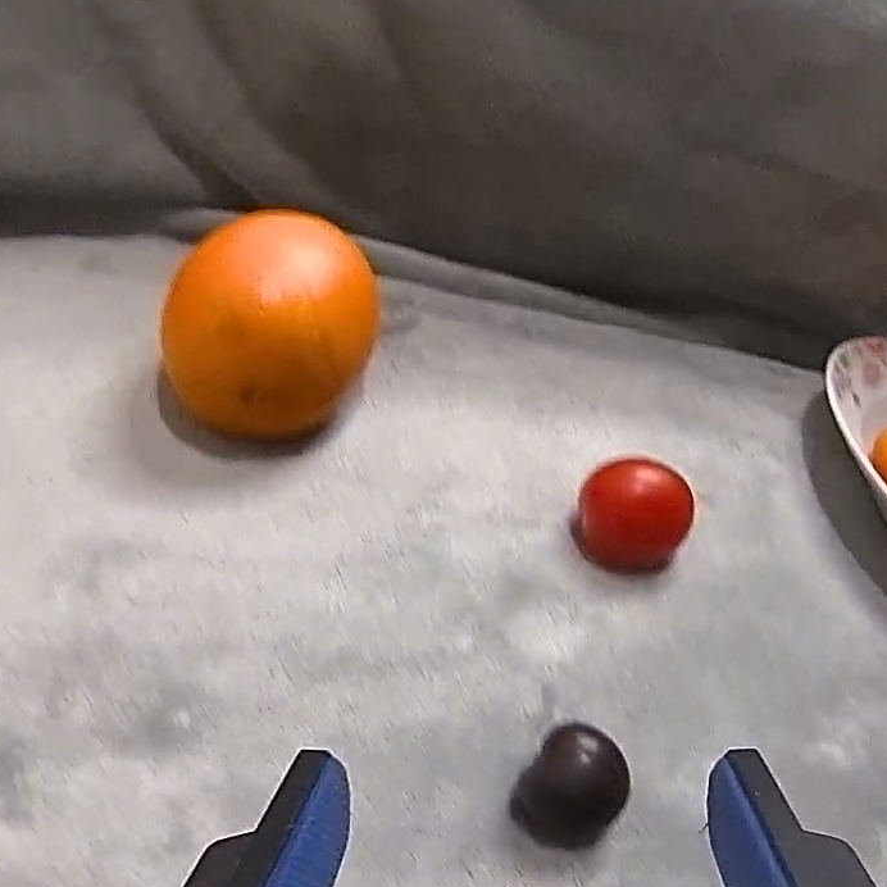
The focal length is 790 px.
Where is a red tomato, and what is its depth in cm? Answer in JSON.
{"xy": [632, 513], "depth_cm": 21.3}
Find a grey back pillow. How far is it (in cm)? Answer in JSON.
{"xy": [495, 45], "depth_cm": 23.4}
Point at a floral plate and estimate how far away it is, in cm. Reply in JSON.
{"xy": [867, 378], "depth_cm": 31.5}
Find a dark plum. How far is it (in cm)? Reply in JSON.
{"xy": [572, 785], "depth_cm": 15.6}
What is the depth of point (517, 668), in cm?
19.3
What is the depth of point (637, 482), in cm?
21.5
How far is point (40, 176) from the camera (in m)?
0.236
